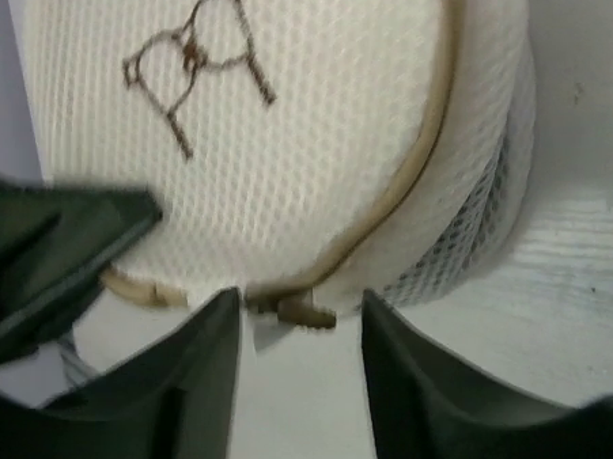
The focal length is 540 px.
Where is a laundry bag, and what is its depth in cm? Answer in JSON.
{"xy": [295, 60], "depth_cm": 14.3}
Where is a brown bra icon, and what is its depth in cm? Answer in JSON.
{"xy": [184, 37], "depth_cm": 16.0}
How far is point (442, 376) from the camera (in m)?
0.084
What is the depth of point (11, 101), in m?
0.671
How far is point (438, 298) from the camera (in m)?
0.232
